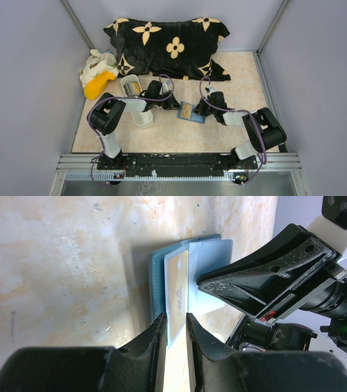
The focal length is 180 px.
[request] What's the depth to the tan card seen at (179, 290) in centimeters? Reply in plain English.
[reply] It's roughly 17.7 cm from the lens.
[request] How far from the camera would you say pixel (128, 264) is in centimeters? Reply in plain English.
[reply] The depth is 14.3 cm.
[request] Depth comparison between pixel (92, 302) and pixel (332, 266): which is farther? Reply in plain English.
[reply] My answer is pixel (332, 266).
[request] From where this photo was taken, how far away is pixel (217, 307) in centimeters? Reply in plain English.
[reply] Somewhere near 25.7 cm.
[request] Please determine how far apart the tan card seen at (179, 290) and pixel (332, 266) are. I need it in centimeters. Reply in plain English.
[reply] Roughly 14.5 cm.
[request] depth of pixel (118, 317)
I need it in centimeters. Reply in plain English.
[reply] 14.8 cm or so.
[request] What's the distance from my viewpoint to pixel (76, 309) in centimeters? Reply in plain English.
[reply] 11.9 cm from the camera.
